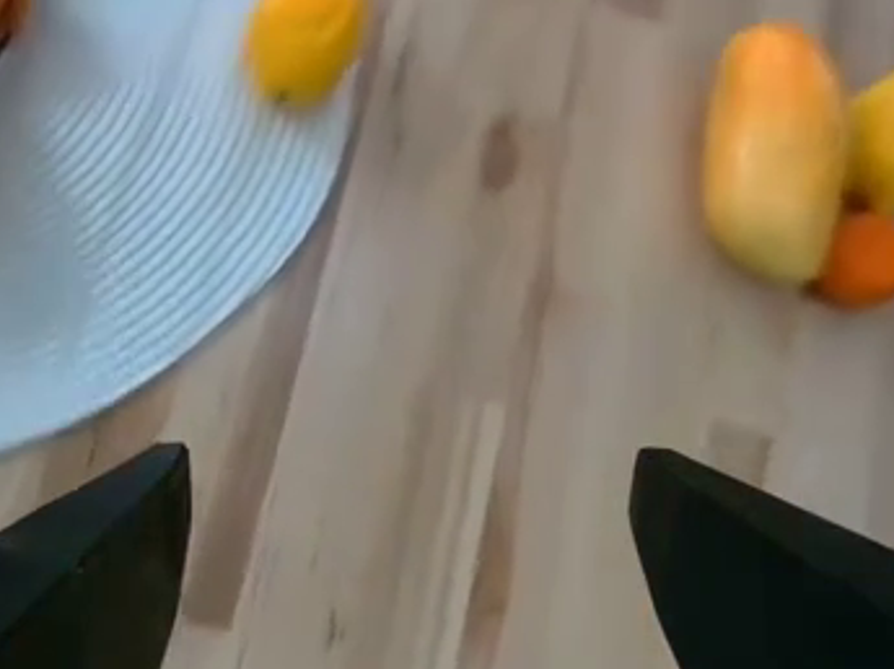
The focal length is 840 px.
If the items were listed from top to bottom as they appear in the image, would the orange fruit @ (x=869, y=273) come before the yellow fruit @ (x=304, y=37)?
no

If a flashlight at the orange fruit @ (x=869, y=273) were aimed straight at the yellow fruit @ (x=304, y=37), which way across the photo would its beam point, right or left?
left

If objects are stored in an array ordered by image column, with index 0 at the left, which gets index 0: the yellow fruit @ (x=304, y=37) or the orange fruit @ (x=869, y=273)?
the yellow fruit

